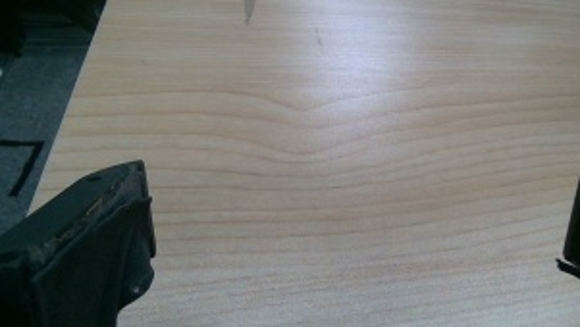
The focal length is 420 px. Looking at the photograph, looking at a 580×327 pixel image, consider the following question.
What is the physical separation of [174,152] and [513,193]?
13.5 cm

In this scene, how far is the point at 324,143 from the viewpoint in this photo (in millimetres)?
173

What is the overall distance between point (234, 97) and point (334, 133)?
0.157ft

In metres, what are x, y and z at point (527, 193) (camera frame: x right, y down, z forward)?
(0.096, 0.012, 0.163)

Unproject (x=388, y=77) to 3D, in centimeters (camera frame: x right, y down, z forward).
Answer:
(4.9, -4.3, 20.7)

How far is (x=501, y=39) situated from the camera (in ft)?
0.79

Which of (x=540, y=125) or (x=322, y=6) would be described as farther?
(x=322, y=6)

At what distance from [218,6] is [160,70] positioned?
0.207ft

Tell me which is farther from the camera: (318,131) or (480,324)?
(318,131)

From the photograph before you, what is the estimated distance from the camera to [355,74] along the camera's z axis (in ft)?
0.68

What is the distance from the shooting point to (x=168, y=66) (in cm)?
20.0

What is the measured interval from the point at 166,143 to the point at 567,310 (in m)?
0.15

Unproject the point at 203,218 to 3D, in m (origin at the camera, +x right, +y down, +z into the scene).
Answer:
(-0.029, 0.019, 0.145)

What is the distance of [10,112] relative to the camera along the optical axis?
0.92 meters

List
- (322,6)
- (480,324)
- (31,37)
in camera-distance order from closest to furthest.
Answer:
(480,324), (322,6), (31,37)

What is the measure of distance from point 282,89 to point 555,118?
13.4 centimetres

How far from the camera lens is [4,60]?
101.9 cm

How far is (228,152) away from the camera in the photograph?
0.17 meters

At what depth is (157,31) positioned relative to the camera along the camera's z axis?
21.8cm

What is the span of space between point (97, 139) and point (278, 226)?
0.262ft

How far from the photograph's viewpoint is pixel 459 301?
0.428 ft

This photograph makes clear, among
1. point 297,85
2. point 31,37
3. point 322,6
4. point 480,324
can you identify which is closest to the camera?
point 480,324

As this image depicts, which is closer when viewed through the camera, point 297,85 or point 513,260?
point 513,260
